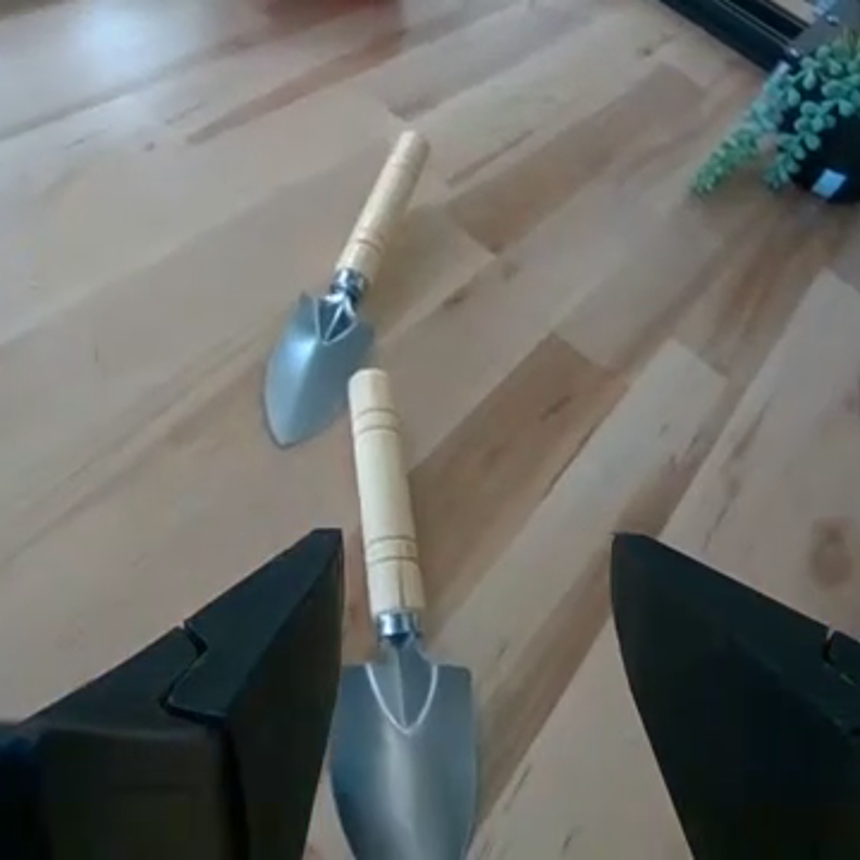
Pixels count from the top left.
- Determine the lateral and vertical displacement of the end effector required to align it with the blade at (x=404, y=734) in the tool frame. [meters] Round it.
= left: 0.01; down: 0.10
- Distance of the blade at (x=404, y=734) from the lens? [meters] Round it. Number only.
= 0.23
